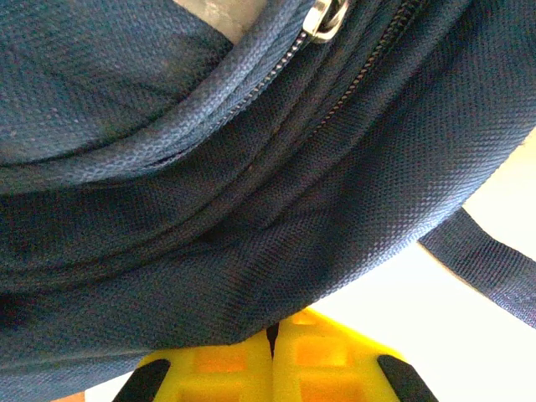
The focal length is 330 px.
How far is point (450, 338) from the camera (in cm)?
14.5
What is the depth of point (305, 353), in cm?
7.1
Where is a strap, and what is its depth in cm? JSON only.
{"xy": [496, 268], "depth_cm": 14.2}
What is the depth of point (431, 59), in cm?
7.4
